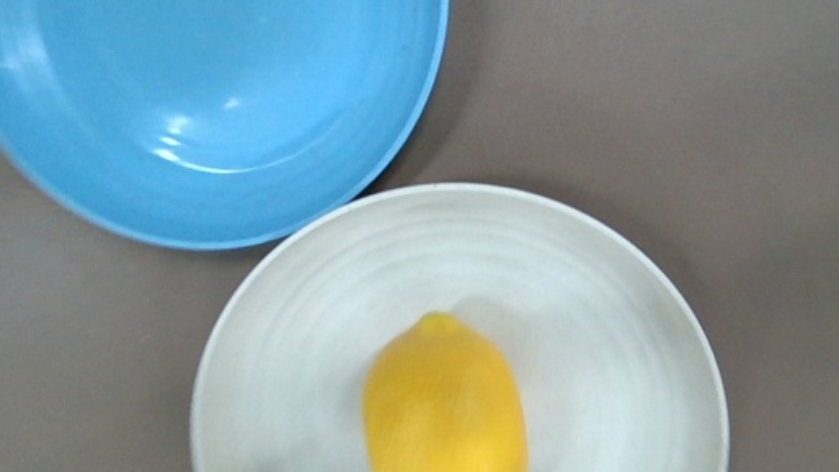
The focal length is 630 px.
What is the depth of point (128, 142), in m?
0.257
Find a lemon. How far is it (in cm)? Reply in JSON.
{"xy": [446, 438], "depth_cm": 21.8}
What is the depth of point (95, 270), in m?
0.277
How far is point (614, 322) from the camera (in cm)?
25.3
